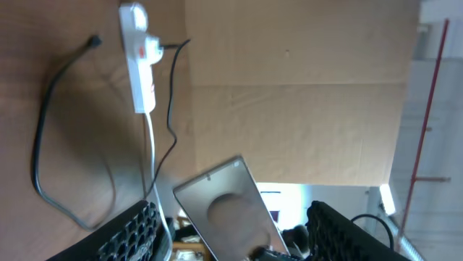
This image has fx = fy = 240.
[INFO] distance from fingertips to the white adapter at x=143, y=49: 0.41 m.
